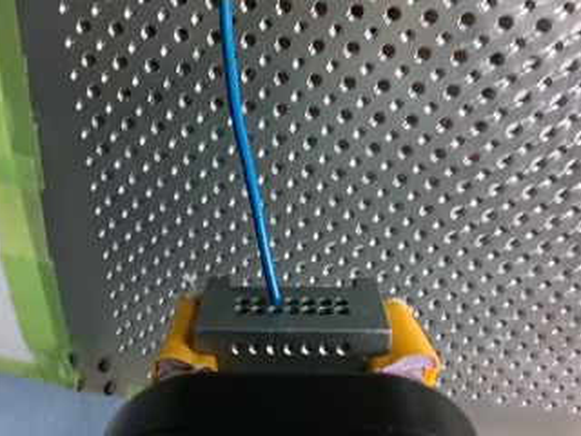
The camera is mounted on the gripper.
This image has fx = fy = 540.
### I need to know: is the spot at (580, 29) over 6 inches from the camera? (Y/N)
Y.

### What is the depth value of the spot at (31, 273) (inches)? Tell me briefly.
The spot at (31, 273) is at a depth of 17.3 inches.

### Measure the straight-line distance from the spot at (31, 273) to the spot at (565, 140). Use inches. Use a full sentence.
The actual distance between the spot at (31, 273) and the spot at (565, 140) is close to 15.7 inches.

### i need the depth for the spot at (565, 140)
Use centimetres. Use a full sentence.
In this image, the depth of the spot at (565, 140) is roughly 33.0 centimetres.

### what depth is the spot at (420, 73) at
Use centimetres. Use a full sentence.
From the lens, the spot at (420, 73) is about 32.0 centimetres away.

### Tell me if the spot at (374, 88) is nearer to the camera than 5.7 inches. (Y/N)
N.

